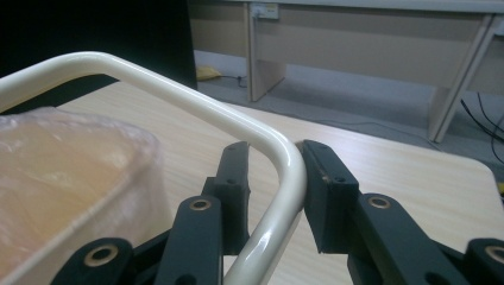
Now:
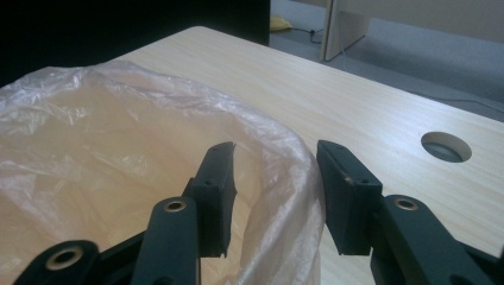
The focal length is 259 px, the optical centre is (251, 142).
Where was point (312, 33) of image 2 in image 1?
[239, 79]
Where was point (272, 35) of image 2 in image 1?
[202, 83]
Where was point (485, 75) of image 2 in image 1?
[378, 102]
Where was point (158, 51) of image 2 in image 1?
[83, 104]
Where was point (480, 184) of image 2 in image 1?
hidden
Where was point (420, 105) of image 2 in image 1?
[292, 124]
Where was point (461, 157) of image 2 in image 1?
hidden
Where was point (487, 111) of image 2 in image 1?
[383, 129]
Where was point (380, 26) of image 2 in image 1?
[296, 70]
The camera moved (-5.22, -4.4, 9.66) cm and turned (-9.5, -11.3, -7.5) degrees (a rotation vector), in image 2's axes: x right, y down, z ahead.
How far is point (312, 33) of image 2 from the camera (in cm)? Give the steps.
Same point in image 1: (239, 79)
Lens distortion: small
Without the rotation = (239, 79) rotated by (9.5, 11.3, 7.5) degrees = (303, 32)
Shift in x = 303 - 312 = -9 px, too small to triangulate
Depth by eye ≈ 205.3 cm
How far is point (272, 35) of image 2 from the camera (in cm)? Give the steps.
Same point in image 1: (202, 83)
Lens distortion: small
Without the rotation = (202, 83) rotated by (9.5, 11.3, 7.5) degrees = (264, 34)
Shift in x = 264 - 272 = -8 px, too small to triangulate
Depth by eye ≈ 211.0 cm
